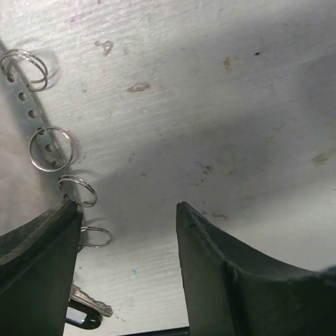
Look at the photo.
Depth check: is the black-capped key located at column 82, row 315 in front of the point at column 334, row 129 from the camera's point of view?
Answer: No.
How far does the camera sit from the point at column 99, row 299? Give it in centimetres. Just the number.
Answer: 19.5
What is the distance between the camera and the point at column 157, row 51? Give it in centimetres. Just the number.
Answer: 13.9
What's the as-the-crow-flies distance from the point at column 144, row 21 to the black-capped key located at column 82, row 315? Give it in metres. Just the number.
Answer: 0.183
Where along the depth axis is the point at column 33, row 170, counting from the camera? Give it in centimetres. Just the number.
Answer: 16.1
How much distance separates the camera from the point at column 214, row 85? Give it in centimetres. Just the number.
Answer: 14.5
